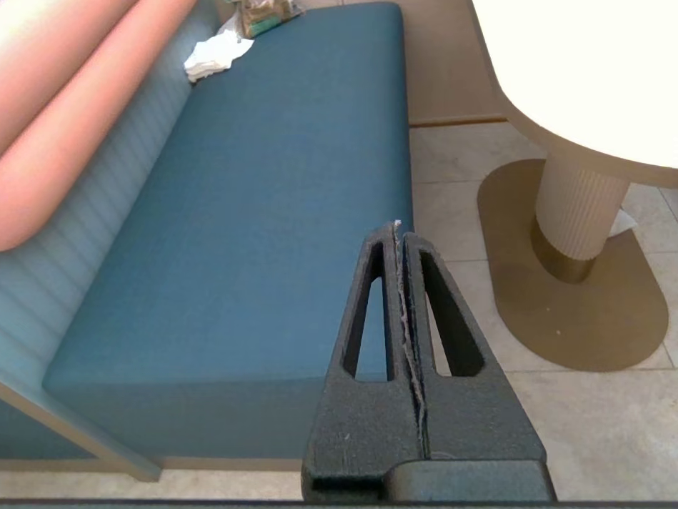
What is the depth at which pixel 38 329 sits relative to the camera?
1.998ft

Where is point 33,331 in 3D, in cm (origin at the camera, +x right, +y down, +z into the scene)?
(-38.8, 9.8, 60.2)

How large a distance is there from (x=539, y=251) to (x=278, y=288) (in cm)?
83.3

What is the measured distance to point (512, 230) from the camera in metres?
1.31

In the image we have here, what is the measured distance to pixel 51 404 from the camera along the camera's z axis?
0.62 meters

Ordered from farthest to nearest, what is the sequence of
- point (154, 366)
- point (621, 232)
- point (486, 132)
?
point (486, 132) > point (621, 232) > point (154, 366)

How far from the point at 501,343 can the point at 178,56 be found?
1.00 metres

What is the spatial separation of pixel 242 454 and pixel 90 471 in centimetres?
41.0

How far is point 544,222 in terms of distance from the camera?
114.0 cm

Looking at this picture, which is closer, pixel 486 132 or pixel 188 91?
pixel 188 91

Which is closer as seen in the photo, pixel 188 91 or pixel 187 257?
pixel 187 257

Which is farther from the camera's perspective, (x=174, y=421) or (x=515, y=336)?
(x=515, y=336)

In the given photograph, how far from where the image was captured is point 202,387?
582mm

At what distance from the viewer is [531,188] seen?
4.625 feet

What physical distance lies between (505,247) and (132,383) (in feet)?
3.31

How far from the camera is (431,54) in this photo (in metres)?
1.51

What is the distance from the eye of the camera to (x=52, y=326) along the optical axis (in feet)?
2.08

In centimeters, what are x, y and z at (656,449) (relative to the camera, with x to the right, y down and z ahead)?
(62.3, 38.2, 88.5)

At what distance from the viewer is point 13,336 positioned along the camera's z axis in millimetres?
574

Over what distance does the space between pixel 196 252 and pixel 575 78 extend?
1.805 feet

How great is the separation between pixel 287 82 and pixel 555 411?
0.92m

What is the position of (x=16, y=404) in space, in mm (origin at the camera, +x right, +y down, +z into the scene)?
(-413, 193, 605)

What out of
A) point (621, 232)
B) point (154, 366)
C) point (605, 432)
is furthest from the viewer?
point (621, 232)
